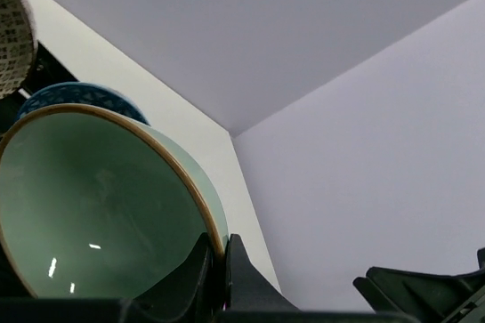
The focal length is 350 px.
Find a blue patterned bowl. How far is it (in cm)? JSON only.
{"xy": [82, 93], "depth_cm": 27.3}
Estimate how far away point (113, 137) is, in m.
0.152
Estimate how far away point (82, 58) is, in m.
0.526
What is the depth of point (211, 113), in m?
0.874
